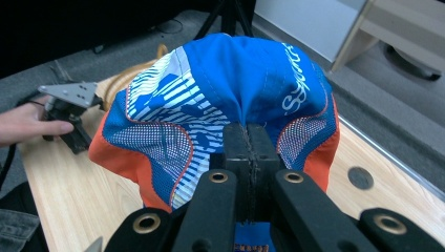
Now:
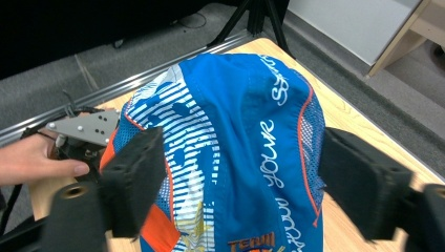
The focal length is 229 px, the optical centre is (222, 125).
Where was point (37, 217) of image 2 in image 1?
[29, 176]
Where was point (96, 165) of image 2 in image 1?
[78, 127]
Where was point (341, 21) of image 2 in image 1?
[304, 23]
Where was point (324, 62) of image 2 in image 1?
hidden
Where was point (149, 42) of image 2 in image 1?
[128, 47]
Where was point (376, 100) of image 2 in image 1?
[338, 92]
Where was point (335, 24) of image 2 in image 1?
[299, 26]
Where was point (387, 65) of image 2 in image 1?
[347, 62]
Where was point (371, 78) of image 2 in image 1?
[333, 73]
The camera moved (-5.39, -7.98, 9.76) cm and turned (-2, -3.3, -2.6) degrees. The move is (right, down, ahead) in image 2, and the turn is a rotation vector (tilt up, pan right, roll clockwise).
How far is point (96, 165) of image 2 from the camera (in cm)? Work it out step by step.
In image 1: (78, 127)
Lens distortion: small
Without the rotation = (78, 127) rotated by (2, 3.3, 2.6) degrees = (96, 113)
Disparity in y = 113 - 165 = -52 px
Pixels from centre = 113 - 125 = -12 px
Depth = (focal length * move down - pixels from centre * move ahead) / disparity = (229 * (-7.98) - (-12) * 9.76) / (-52) = (-1827.42 - (-117.12)) / (-52) = -1710.3 / (-52) = 32.9 cm
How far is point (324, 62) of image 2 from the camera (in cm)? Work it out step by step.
In image 1: hidden, so can't triangulate
Estimated depth ≈ 148.2 cm
